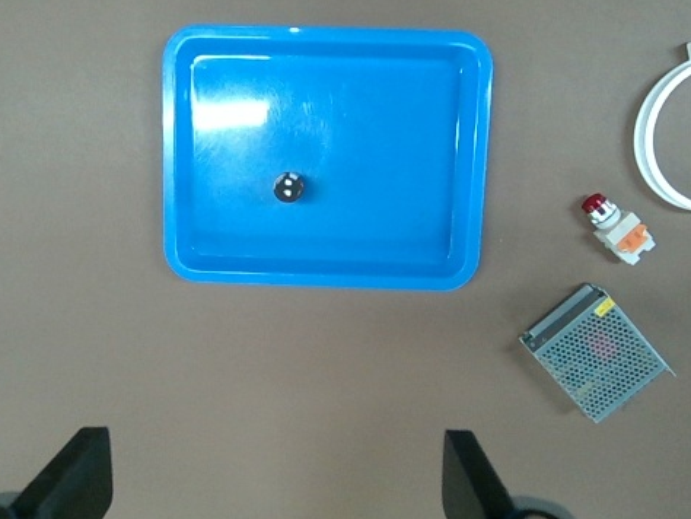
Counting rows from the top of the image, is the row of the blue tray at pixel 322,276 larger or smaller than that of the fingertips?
smaller

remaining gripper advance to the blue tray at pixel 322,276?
43.9 cm

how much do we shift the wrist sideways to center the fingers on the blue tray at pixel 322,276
right 2.1 cm

